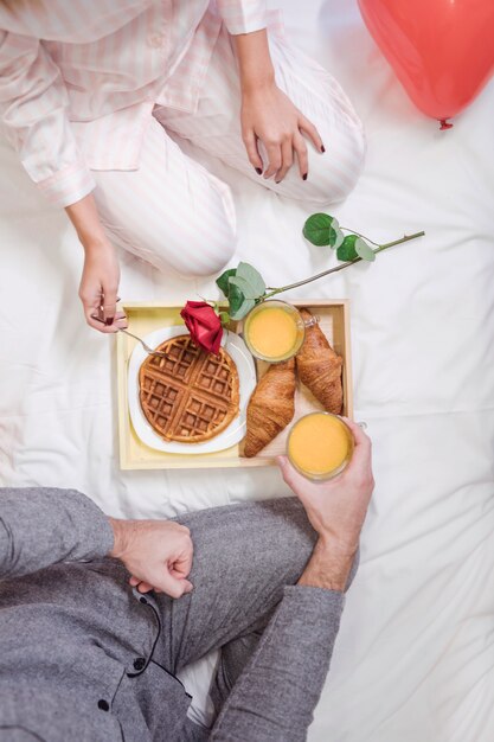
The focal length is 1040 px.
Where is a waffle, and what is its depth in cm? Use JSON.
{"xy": [188, 391], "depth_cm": 174.0}
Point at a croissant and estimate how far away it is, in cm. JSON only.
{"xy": [320, 368], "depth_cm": 170.9}
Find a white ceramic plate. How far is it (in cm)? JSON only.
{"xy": [228, 432], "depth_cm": 175.1}
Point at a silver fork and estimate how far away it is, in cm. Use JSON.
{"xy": [143, 344], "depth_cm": 173.7}
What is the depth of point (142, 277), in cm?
183.9
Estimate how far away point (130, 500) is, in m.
1.81
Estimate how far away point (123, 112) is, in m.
1.70
